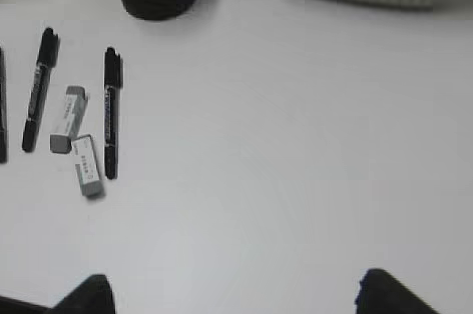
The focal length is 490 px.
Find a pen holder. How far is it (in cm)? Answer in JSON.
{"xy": [147, 3], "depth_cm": 45.8}
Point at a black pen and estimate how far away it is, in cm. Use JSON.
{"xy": [45, 63], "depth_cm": 44.1}
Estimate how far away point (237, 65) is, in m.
0.438
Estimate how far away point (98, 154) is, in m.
0.399
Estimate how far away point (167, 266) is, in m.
0.349
